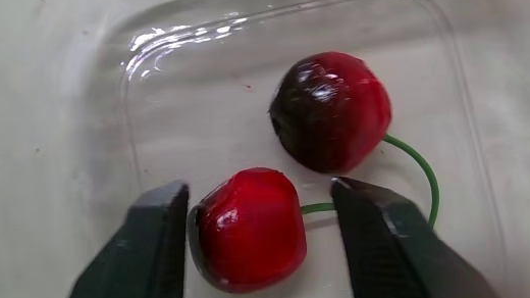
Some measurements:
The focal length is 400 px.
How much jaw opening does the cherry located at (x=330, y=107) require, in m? 0.031 meters
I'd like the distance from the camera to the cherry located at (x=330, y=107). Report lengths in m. 0.105 meters
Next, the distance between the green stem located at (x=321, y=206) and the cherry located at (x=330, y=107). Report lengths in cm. 3.1 centimeters
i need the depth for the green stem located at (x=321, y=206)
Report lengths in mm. 119 millimeters
